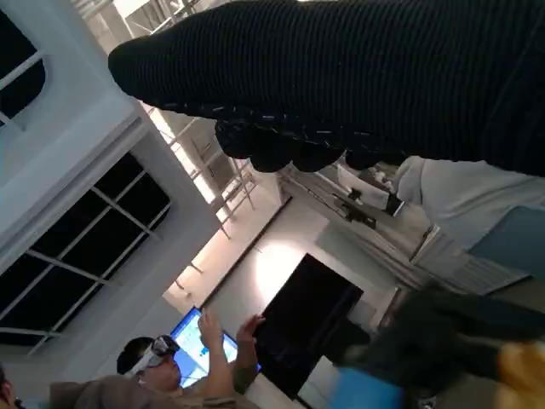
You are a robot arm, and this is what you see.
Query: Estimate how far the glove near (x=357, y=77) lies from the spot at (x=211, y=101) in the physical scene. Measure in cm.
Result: About 3 centimetres, straight-line.
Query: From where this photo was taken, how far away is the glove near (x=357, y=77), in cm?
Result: 6 centimetres.
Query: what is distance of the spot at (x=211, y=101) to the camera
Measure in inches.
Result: Estimated at 3 inches.
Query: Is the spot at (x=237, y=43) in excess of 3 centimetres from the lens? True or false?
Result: True
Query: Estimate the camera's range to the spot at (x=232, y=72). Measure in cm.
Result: It's roughly 7 centimetres from the lens.
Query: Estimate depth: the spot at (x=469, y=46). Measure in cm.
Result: Approximately 5 centimetres.
